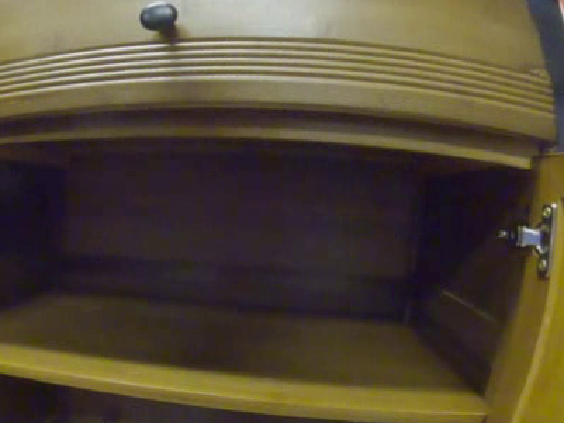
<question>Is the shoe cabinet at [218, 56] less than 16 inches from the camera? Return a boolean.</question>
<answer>true</answer>
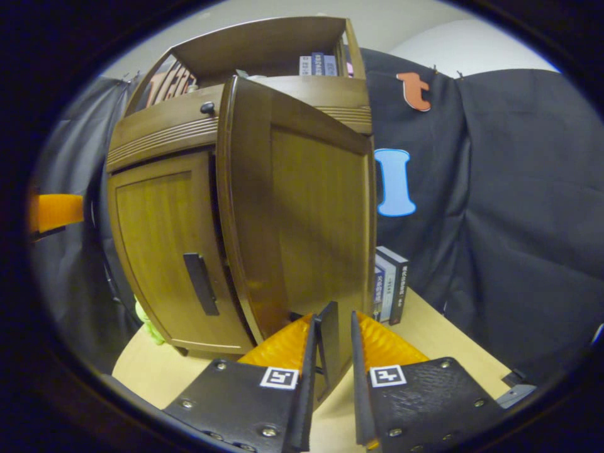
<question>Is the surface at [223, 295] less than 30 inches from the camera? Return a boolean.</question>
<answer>true</answer>
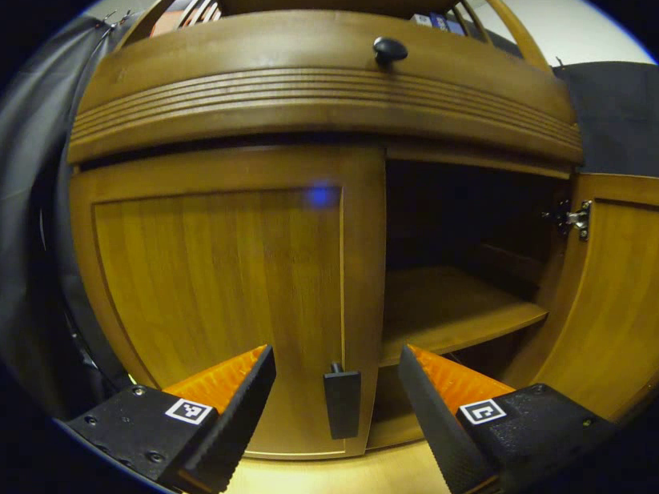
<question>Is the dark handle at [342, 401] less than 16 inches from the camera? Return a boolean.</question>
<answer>true</answer>
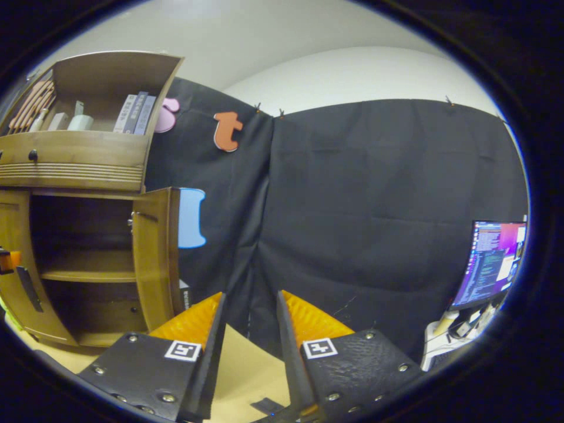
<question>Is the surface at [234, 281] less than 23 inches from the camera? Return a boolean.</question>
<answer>false</answer>
